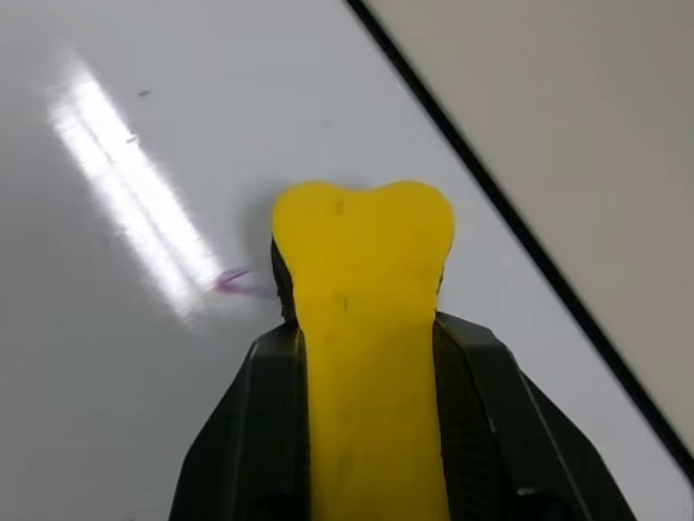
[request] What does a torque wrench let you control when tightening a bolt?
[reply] How much torque is applied
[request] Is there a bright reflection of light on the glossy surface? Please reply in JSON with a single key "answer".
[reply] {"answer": "yes"}
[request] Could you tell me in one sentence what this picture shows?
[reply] A dark gripper holds a yellow object with a two-lobed end over a glossy white surface that has a small purple mark and a bright reflection on it.
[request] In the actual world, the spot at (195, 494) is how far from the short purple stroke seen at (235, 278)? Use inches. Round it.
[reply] About 2 inches.
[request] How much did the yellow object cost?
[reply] The photo can't tell.
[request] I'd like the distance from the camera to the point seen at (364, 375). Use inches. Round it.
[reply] About 3 inches.
